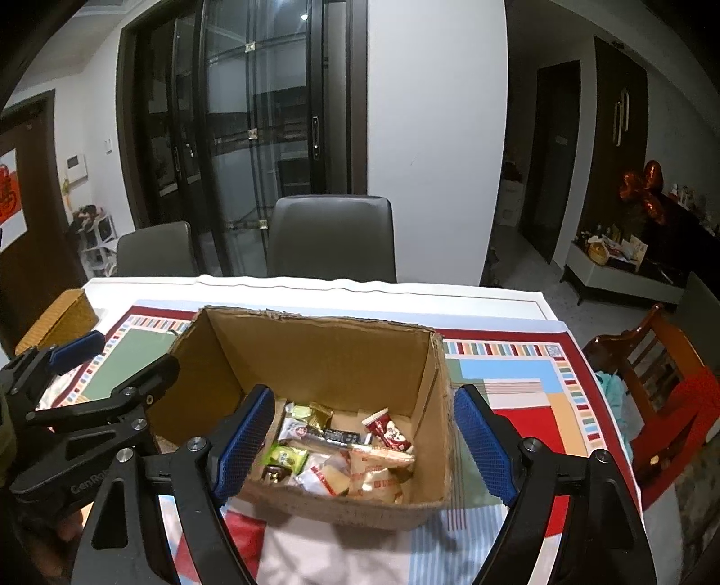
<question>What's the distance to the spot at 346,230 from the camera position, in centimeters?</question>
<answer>The camera is 77.8 centimeters from the spot at 346,230.</answer>
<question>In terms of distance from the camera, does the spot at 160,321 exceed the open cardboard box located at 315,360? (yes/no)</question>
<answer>yes</answer>
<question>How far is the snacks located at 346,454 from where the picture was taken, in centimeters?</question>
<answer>It's roughly 25.2 centimeters from the lens.</answer>
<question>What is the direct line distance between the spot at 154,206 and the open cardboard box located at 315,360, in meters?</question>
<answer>I'd say 2.015 meters.</answer>
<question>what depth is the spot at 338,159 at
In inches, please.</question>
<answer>45.8 inches.</answer>
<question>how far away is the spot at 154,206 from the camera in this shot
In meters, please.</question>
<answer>Approximately 1.451 meters.</answer>
